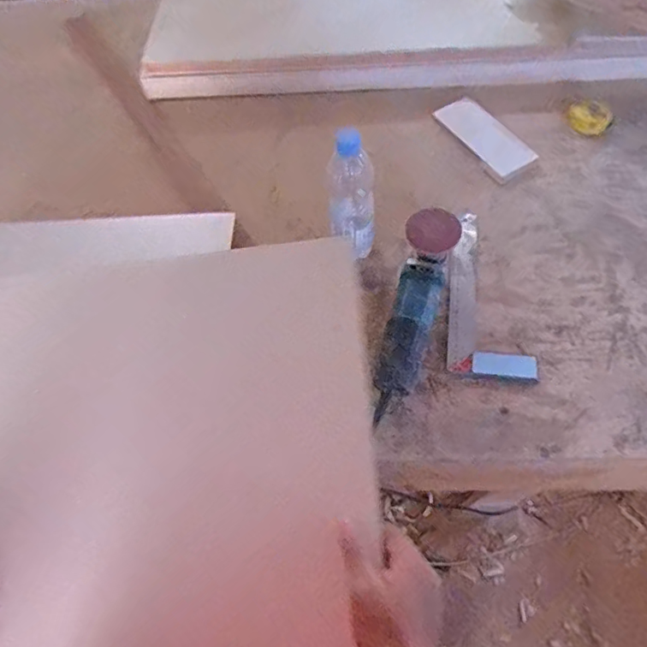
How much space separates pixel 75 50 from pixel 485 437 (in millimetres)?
1102

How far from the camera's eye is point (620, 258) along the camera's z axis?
79.6 centimetres

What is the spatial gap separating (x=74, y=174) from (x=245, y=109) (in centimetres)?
49.8

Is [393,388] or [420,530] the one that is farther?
[420,530]

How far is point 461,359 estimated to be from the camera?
2.387 ft

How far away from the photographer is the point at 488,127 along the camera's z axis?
933mm

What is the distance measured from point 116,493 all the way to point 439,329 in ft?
1.659

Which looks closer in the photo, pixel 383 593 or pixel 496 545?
pixel 383 593

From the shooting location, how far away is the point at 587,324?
2.431 ft

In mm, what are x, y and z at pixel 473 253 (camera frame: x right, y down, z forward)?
(249, -115, 821)

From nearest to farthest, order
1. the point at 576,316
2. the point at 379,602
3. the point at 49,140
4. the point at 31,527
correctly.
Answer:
1. the point at 379,602
2. the point at 31,527
3. the point at 576,316
4. the point at 49,140

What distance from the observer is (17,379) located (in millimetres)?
730

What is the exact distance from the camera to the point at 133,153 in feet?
3.867

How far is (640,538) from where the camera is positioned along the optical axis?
132.3 centimetres

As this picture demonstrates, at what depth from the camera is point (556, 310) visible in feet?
2.488

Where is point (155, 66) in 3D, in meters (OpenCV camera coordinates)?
(-0.337, -0.516, 1.007)

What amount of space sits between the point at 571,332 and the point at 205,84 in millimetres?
846

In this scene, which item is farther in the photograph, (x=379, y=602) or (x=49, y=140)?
(x=49, y=140)

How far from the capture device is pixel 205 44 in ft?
3.361

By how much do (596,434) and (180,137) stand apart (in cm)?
91.1

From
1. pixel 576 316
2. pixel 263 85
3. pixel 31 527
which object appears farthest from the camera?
pixel 263 85

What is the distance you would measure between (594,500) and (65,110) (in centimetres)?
163.4

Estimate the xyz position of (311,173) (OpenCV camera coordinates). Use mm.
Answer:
(-22, -282, 939)
